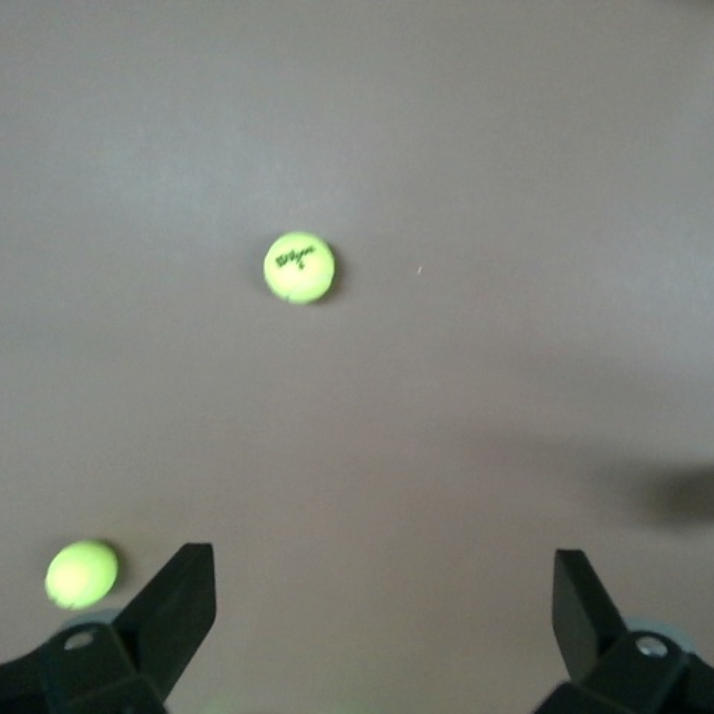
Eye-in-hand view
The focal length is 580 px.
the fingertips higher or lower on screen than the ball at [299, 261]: lower
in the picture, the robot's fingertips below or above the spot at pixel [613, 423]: below
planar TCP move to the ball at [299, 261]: 10.8 cm left and 12.6 cm up
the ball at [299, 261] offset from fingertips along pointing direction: 40.5 cm
